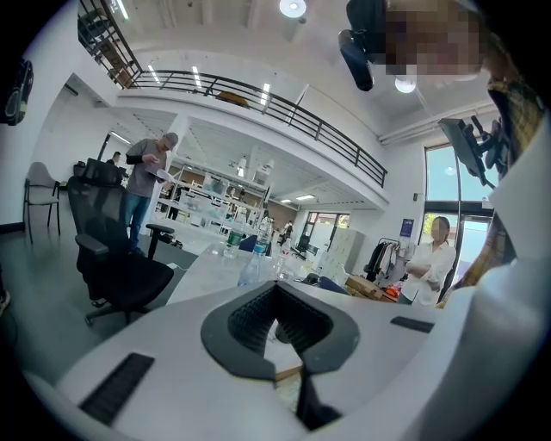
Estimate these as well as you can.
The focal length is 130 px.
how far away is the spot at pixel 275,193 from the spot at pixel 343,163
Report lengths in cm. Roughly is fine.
337 centimeters
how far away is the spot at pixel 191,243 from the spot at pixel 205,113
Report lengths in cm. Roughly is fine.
258 centimeters
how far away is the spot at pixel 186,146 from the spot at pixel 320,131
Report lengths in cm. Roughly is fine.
410 centimeters
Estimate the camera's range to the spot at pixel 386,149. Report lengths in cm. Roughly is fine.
318 centimeters
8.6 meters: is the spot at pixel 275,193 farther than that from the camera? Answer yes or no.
No
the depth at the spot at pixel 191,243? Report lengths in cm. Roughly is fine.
251 centimeters
